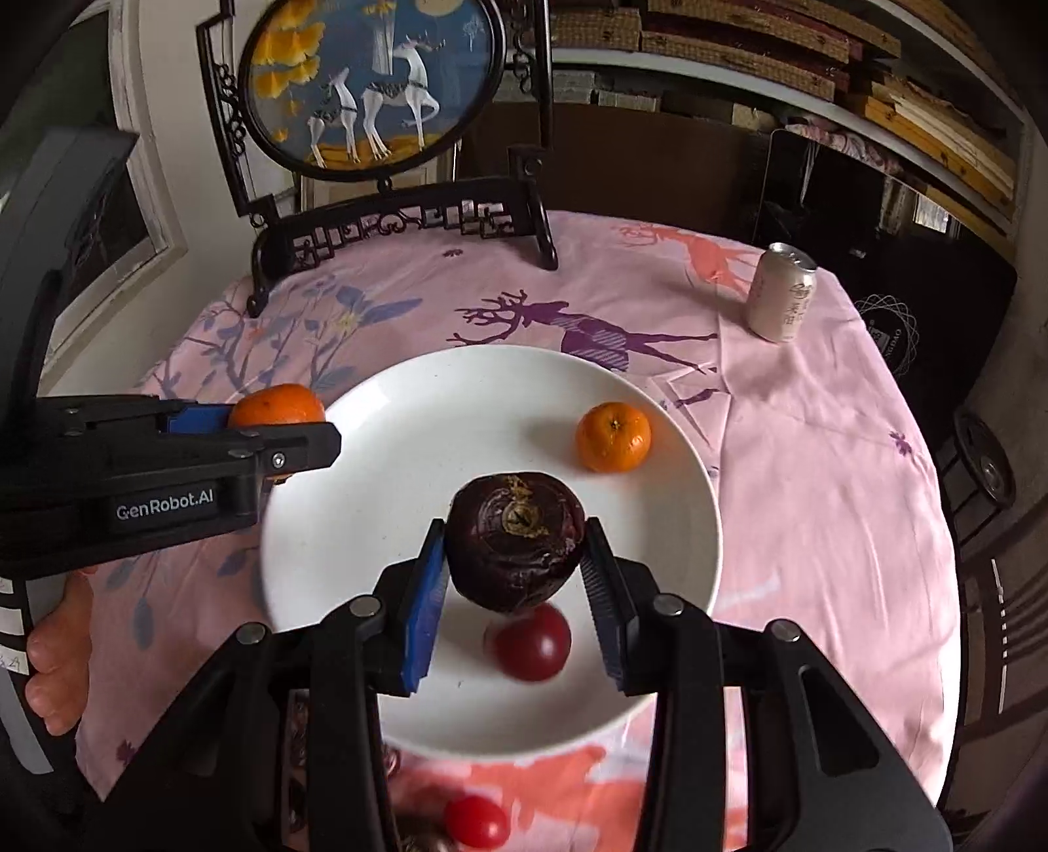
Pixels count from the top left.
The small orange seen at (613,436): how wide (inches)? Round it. Side to side, the width of the small orange seen at (613,436) is about 2 inches.
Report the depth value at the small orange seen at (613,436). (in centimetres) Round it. Along the camera's viewing axis, the small orange seen at (613,436) is 22 centimetres out.
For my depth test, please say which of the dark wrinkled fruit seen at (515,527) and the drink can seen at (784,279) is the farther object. When the dark wrinkled fruit seen at (515,527) and the drink can seen at (784,279) are compared by camera distance, the farther is the drink can.
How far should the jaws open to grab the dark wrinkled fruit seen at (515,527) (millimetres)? To fit around the dark wrinkled fruit seen at (515,527), the fingers should spread 38 millimetres.
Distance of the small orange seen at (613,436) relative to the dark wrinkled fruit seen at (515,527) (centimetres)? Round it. Measured in 3D, the distance from the dark wrinkled fruit seen at (515,527) to the small orange seen at (613,436) is 13 centimetres.
